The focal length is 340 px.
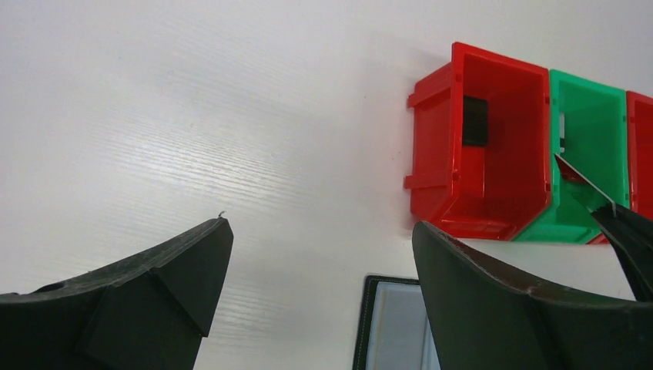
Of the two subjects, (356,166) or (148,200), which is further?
(356,166)

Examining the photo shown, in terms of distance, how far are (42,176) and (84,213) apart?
4.0 centimetres

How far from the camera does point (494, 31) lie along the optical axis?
0.420 metres

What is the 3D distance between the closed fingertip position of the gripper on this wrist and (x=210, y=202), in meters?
0.175

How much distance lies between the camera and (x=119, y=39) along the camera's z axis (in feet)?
0.905

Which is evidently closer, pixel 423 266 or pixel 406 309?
pixel 423 266

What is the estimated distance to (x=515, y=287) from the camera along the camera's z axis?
7.3cm

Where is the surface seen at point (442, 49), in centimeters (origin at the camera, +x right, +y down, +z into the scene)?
(13.1, -16.3, 39.0)

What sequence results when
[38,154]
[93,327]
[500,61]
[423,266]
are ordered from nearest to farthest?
[93,327] < [423,266] < [38,154] < [500,61]

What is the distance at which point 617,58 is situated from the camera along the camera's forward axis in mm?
501

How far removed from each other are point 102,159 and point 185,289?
0.720 ft

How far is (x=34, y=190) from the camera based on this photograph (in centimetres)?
25.0

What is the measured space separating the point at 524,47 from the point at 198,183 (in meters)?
0.439

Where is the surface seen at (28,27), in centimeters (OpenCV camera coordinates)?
(-23.3, -12.4, 25.5)

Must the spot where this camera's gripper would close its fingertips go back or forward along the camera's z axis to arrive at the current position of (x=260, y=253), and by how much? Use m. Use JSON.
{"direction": "forward", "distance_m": 0.155}

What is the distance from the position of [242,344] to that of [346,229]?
0.141 metres

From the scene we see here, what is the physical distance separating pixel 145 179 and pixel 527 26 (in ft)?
1.620

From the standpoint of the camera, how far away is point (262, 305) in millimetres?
302

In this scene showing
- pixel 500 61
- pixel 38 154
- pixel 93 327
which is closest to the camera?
pixel 93 327

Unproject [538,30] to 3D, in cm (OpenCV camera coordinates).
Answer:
(28.1, -21.5, 44.8)

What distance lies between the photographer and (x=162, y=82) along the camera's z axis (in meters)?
0.285

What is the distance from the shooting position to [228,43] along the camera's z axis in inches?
12.06

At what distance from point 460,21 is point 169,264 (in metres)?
0.431

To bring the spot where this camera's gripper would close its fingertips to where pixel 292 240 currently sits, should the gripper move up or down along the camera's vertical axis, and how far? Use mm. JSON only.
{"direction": "down", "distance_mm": 31}

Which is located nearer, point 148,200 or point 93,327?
point 93,327

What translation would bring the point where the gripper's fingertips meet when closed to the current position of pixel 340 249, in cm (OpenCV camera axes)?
(1.4, 4.3, 18.1)

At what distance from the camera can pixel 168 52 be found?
0.288 metres
